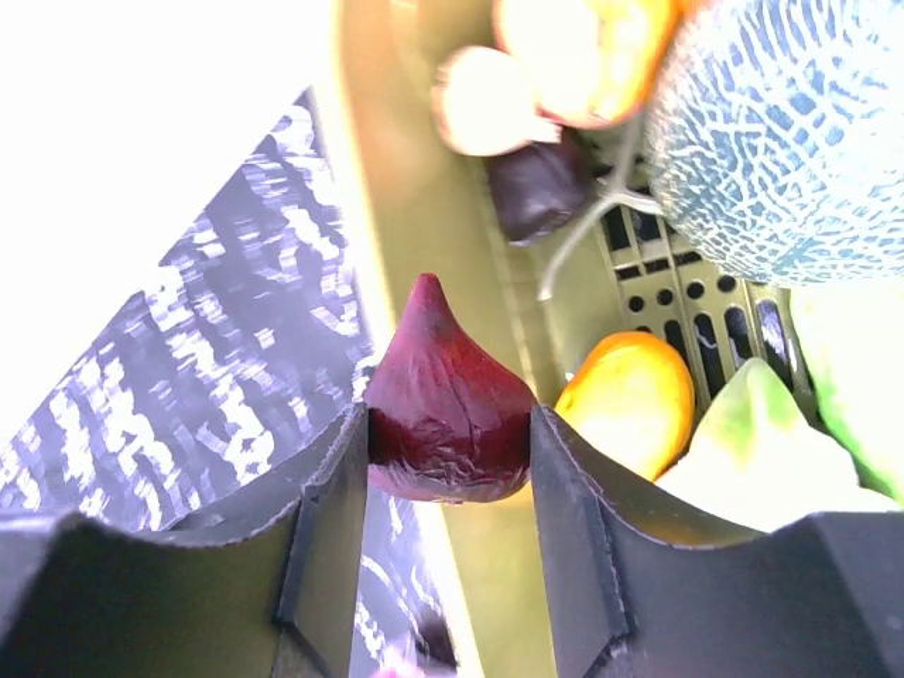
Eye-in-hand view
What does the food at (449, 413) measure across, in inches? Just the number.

1.7

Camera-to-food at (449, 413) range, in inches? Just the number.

5.3

